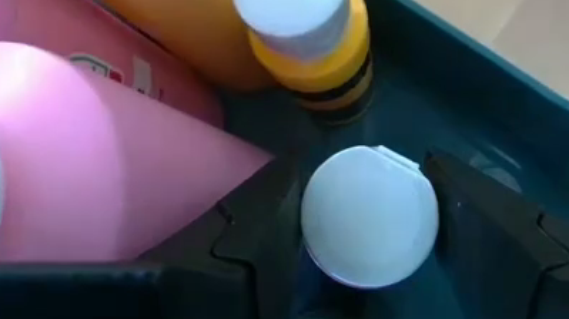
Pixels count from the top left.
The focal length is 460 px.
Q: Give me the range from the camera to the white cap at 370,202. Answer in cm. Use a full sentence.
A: In camera coordinates, the white cap at 370,202 has a depth of 8.8 cm.
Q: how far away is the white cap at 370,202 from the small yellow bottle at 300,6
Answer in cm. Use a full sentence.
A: The Euclidean distance from the small yellow bottle at 300,6 to the white cap at 370,202 measures 4.5 cm.
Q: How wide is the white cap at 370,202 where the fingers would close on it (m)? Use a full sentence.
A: Edge to edge, the white cap at 370,202 spans 0.026 m.
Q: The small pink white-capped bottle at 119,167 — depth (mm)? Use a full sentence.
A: The small pink white-capped bottle at 119,167 lies at roughly 64 mm from the camera.
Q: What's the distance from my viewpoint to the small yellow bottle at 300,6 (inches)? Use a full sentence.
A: Along the camera's viewing axis, the small yellow bottle at 300,6 is 4.0 in out.
